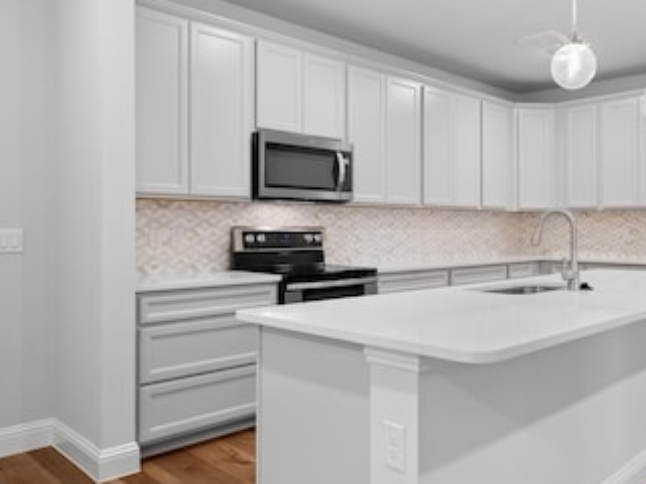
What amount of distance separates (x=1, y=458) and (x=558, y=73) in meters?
3.21

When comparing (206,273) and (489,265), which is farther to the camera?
(489,265)

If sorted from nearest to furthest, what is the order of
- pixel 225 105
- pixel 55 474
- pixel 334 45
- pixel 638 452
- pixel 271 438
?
pixel 271 438 → pixel 638 452 → pixel 55 474 → pixel 225 105 → pixel 334 45

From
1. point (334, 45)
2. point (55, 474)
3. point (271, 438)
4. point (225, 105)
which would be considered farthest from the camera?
point (334, 45)

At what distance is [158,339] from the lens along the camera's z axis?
325 centimetres

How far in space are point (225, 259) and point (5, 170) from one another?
4.41ft

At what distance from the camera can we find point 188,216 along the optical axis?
406cm

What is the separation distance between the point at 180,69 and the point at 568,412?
2804mm

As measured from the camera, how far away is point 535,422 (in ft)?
6.33

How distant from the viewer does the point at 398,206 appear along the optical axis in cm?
501

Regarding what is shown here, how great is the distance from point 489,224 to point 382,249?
5.21 ft

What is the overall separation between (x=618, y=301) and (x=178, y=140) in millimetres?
2568

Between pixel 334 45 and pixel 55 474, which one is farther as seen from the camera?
pixel 334 45

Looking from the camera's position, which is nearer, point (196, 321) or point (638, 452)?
point (638, 452)

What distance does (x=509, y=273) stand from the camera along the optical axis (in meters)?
5.56

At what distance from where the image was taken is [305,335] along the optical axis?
1.94 metres

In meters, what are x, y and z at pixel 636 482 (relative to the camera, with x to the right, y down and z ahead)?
(1.36, 1.05, 2.46)

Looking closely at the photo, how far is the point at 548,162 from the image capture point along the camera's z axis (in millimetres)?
5784

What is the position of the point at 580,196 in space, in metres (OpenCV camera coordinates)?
(2.47, -0.44, 5.53)

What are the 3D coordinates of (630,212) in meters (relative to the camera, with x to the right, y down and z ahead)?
(2.95, -0.28, 5.45)

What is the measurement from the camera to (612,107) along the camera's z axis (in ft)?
17.3

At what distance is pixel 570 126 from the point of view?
222 inches

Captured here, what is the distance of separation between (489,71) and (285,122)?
100 inches
